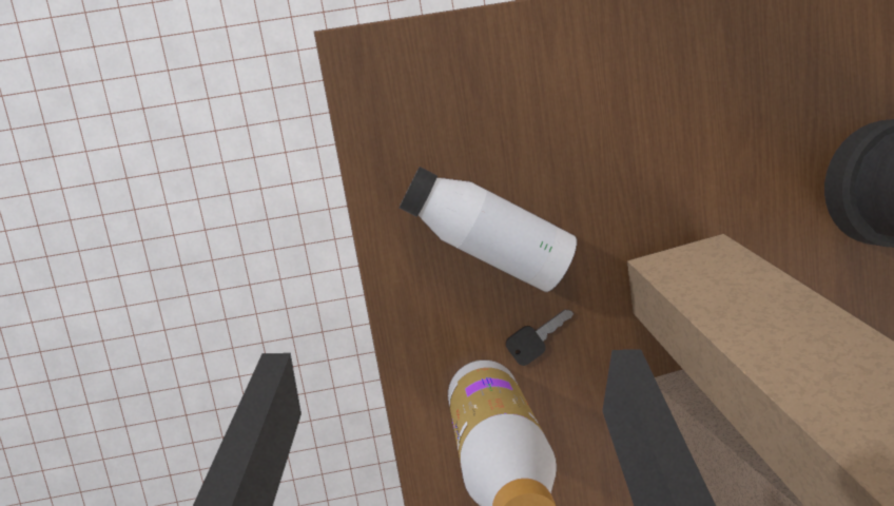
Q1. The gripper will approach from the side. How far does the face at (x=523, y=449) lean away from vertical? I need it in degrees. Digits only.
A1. 22

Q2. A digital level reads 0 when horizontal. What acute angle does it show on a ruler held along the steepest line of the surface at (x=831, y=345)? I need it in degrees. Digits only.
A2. 74

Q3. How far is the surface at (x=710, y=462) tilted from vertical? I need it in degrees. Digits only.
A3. 0

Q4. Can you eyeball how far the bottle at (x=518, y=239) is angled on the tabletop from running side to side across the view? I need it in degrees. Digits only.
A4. 27

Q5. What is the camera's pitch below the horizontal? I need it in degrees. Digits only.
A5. 81

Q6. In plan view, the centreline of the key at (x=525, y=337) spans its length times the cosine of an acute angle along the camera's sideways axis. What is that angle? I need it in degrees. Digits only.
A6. 36

